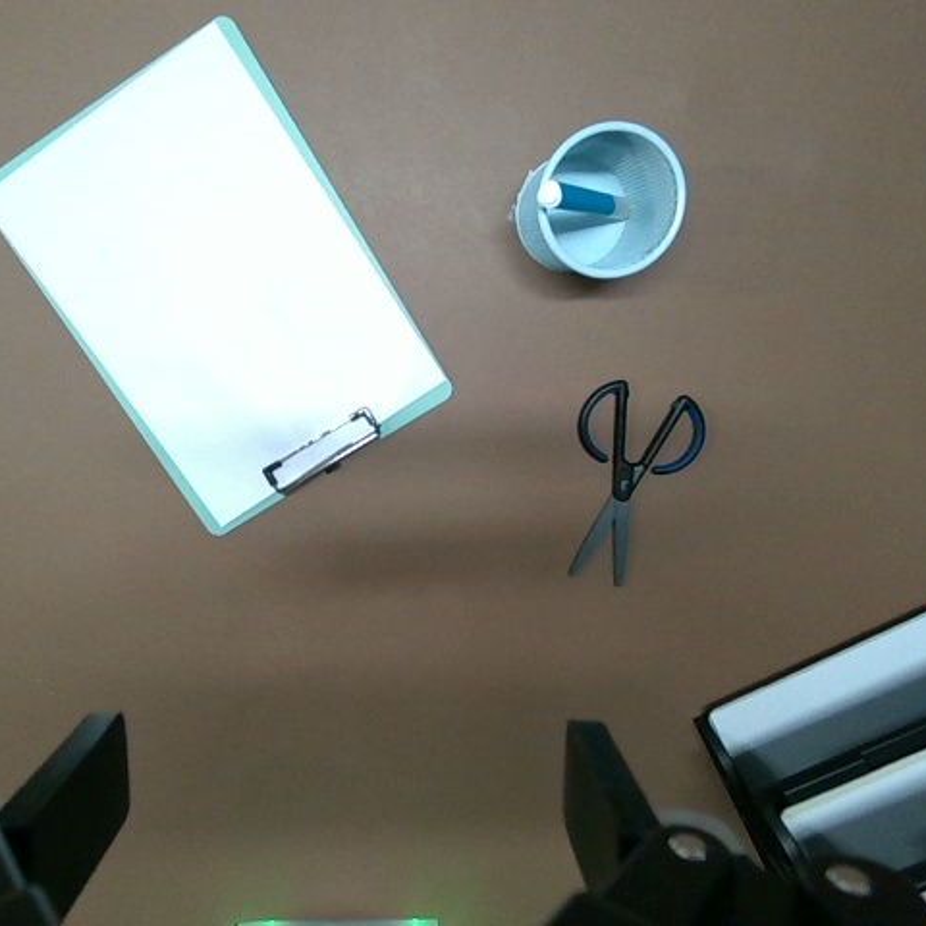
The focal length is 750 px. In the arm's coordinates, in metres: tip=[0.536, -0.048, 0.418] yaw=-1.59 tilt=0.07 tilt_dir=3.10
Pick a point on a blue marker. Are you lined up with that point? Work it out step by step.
Blue marker: at (587, 201)
Where the gripper would land: (383, 441)
Gap right in the image ~ 0.132 m
Gap up in the image ~ 0.162 m
Image right, in the arm's axes = (cos(yaw), sin(yaw)) = (cos(-1.59), sin(-1.59)) = (-0.019, -1.000)
Image up, in the arm's axes = (-sin(yaw), cos(yaw)) = (1.000, -0.019)
Move = gap right * image right + gap up * image up = 0.132 * (-0.019, -1.000) + 0.162 * (1.000, -0.019) = (0.159, -0.135) m
Target = tip + move = (0.536, -0.048) + (0.159, -0.135) = (0.695, -0.183) m
Distance to move = sqrt(0.159**2 + (-0.135)**2) = 0.209 m
Lined up (within 0.02 m)? 0.209 >= 0.02, so no
